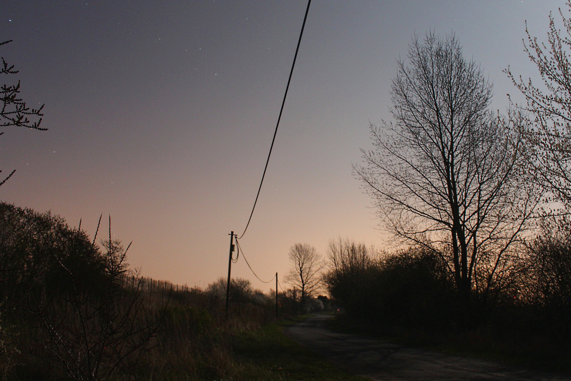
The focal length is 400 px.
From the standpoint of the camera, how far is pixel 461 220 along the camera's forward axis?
17.5 meters

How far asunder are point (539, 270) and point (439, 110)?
27.7ft

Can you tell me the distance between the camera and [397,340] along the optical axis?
19.9 meters

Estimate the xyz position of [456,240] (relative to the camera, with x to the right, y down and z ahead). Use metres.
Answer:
(7.90, 2.28, 17.82)

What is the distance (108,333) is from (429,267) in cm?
2000

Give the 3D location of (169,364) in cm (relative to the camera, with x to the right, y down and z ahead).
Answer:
(-289, 436, 1041)

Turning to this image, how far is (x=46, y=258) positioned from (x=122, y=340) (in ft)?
59.4

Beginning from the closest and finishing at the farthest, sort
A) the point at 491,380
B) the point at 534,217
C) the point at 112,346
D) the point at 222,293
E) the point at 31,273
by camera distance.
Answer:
the point at 112,346 → the point at 491,380 → the point at 534,217 → the point at 31,273 → the point at 222,293

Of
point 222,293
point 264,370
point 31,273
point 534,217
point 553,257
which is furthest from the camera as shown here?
point 222,293

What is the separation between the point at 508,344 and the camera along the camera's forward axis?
12623 millimetres

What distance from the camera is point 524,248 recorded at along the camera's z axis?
14540 mm

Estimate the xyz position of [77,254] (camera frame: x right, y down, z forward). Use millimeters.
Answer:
(-2018, 614, 4045)

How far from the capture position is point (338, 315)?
41838 mm

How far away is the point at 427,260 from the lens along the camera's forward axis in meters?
20.9

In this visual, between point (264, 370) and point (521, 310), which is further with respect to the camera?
point (521, 310)

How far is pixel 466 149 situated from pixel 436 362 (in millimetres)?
9920

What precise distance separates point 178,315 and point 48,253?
628 centimetres

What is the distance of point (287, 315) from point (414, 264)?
42.4 m

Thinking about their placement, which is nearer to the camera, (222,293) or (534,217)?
(534,217)

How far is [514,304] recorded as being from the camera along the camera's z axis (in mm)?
14965

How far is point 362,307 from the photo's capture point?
29962mm

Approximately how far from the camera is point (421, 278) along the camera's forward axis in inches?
842

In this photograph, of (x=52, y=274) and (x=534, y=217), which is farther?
(x=52, y=274)
